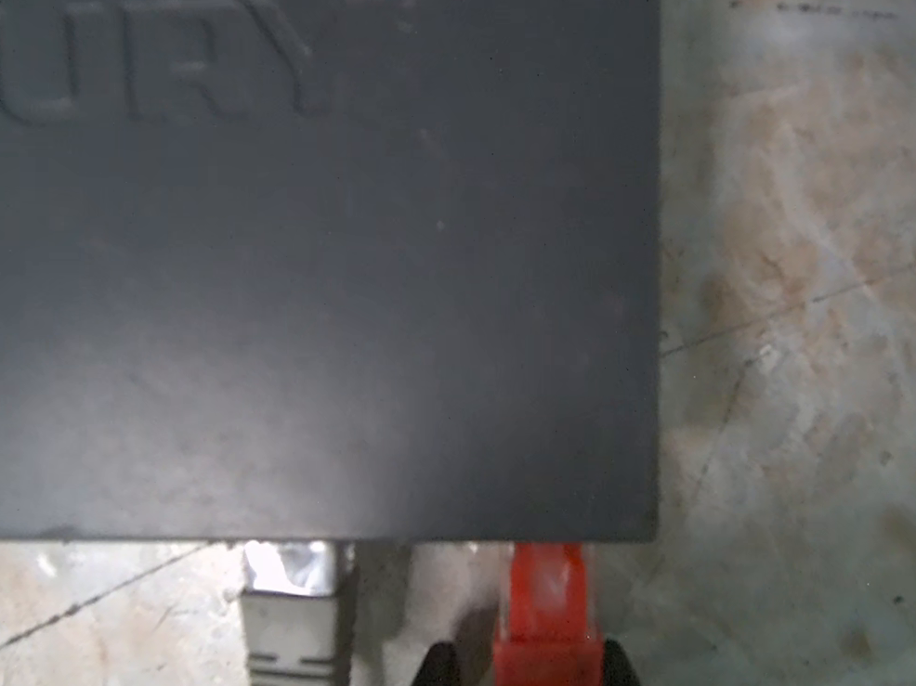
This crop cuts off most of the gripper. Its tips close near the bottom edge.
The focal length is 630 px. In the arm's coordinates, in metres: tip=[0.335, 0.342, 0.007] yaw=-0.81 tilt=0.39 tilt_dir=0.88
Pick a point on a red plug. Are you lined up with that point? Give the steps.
Red plug: pixel (544, 630)
Where the gripper would land: (513, 677)
Offset right in the image ≈ 0.005 m
Offset up in the image ≈ 0.015 m
Image right, in the arm's axes = (cos(yaw), sin(yaw)) = (cos(-0.81), sin(-0.81)) = (0.689, -0.724)
Image up, in the arm's axes = (-sin(yaw), cos(yaw)) = (0.724, 0.689)
Move = offset right × image right + offset up × image up = 0.005 × (0.689, -0.724) + 0.015 × (0.724, 0.689) = (0.014, 0.007) m
Goal = tip + move = (0.335, 0.342) + (0.014, 0.007) = (0.349, 0.349) m
Length of the move = √(0.014² + 0.007²) = 0.016 m
Lined up (within 0.02 m)? 0.016 < 0.02, so yes
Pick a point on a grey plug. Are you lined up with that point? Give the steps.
Grey plug: pixel (294, 640)
Where the gripper would land: (513, 677)
Offset right in the image ≈ -0.027 m
Offset up in the image ≈ 0.013 m
Image right, in the arm's axes = (cos(yaw), sin(yaw)) = (cos(-0.81), sin(-0.81)) = (0.689, -0.724)
Image up, in the arm's axes = (-sin(yaw), cos(yaw)) = (0.724, 0.689)
Move = offset right × image right + offset up × image up = -0.027 × (0.689, -0.724) + 0.013 × (0.724, 0.689) = (-0.009, 0.029) m
Goal = tip + move = (0.335, 0.342) + (-0.009, 0.029) = (0.326, 0.371) m
Length of the move = √((-0.009)² + 0.029²) = 0.030 m
Lined up (within 0.02 m)? 0.030 ≥ 0.02, so no
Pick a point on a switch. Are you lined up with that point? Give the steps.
Switch: pixel (134, 205)
Where the gripper would land: (513, 677)
Offset right in the image ≈ -0.041 m
Offset up in the image ≈ 0.064 m
Image right, in the arm's axes = (cos(yaw), sin(yaw)) = (cos(-0.81), sin(-0.81)) = (0.689, -0.724)
Image up, in the arm's axes = (-sin(yaw), cos(yaw)) = (0.724, 0.689)
Move = offset right × image right + offset up × image up = -0.041 × (0.689, -0.724) + 0.064 × (0.724, 0.689) = (0.018, 0.074) m
Goal = tip + move = (0.335, 0.342) + (0.018, 0.074) = (0.353, 0.416) m
Length of the move = √(0.018² + 0.074²) = 0.076 m
Lined up (within 0.02 m)? 0.076 ≥ 0.02, so no
